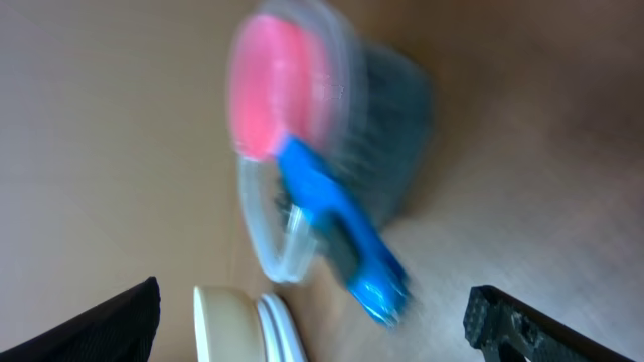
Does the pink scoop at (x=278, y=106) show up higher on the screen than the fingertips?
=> Yes.
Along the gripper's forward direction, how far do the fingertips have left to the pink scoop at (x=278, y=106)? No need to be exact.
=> Estimated 8 centimetres.
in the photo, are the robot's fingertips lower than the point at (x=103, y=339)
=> No.
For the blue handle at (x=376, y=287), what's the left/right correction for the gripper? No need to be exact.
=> 2 centimetres right, roughly.
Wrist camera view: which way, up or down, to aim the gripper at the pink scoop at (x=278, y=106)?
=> In the picture, up.
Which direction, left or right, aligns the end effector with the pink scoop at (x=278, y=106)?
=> Going by the photo, left.
